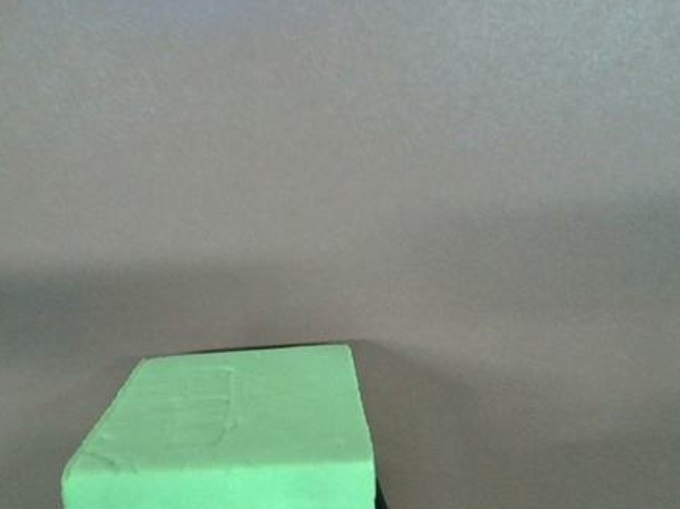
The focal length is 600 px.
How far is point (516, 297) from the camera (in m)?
0.169
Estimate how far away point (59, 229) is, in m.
0.177
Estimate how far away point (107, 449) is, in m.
0.126
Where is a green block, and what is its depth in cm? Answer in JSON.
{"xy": [219, 494], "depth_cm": 11.9}
